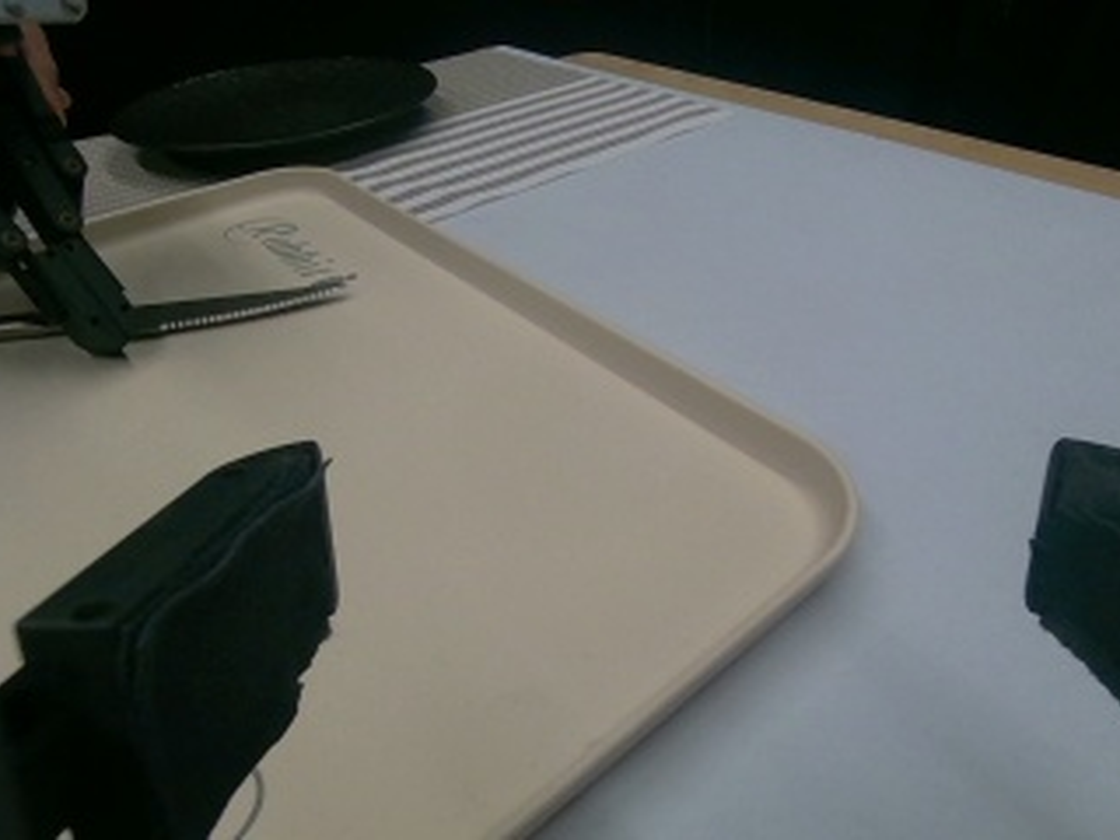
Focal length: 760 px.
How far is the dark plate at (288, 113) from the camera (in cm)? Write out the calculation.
Actual span ≈ 20.0 cm
Opposite edges: (113, 127), (420, 103)
Apparent span = √((420 - 113)² + (127 - 103)²) = 308 px
Distance = focal length · actual span / apparent span = 760 · 20.0 / 308 = 49.4 cm
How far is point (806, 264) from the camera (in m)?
0.342
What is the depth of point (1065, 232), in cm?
35.7
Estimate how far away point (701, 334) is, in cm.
29.8
